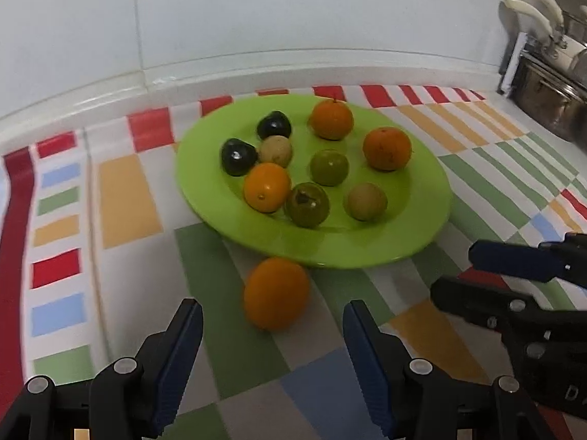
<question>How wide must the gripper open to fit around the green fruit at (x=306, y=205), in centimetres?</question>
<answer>3 centimetres or so.</answer>
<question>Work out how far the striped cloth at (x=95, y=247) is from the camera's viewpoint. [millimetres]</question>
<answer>188 millimetres.</answer>
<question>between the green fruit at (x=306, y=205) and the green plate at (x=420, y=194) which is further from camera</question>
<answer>Probably the green plate.</answer>
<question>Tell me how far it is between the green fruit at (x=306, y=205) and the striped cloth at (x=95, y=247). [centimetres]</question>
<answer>Roughly 14 centimetres in a straight line.</answer>
